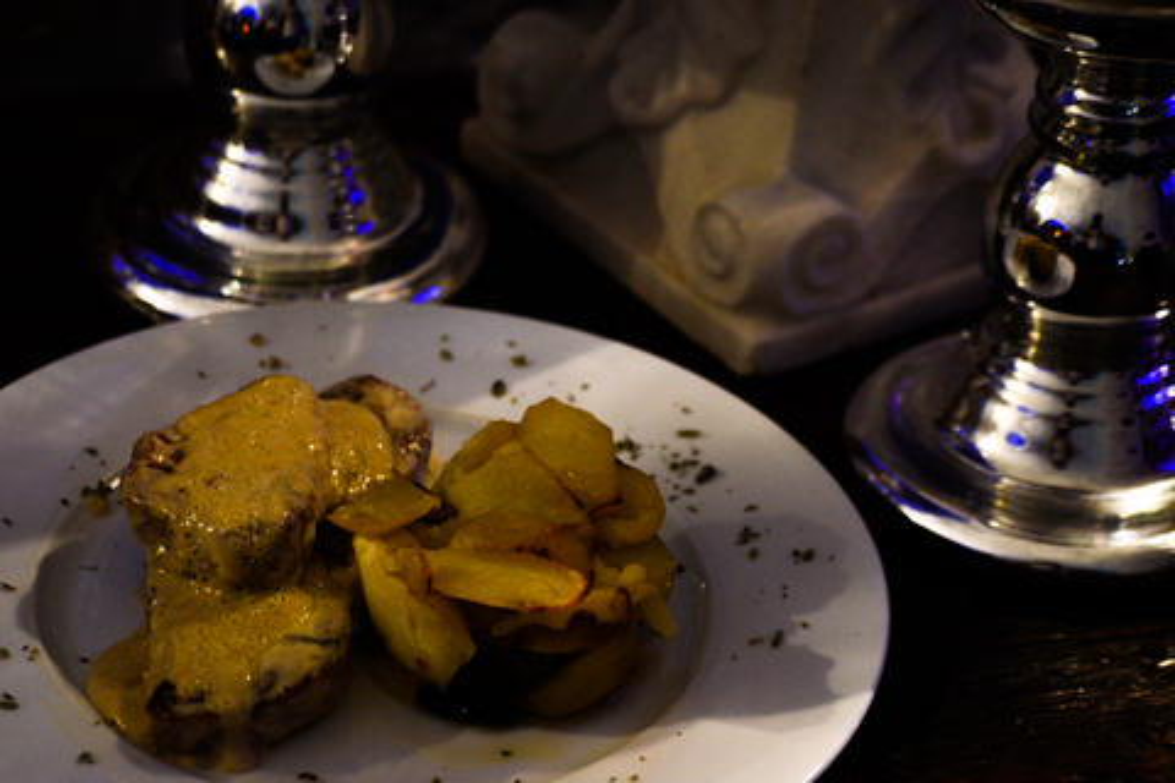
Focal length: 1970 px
Teleop here, how wide is the fried potato wedge near column 505, row 578 so I can set the jaws (millimeters)?
16 mm
need width of the meat with yellow sauce
I need it in millimeters.
76 mm
longest dimension the fried potato wedge near column 505, row 578
I need it in millimeters.
47 mm
Estimate the true distance between the plated meal near column 380, row 556 and the meat with yellow sauce near column 248, row 566. I need it in millimeters.
41 mm
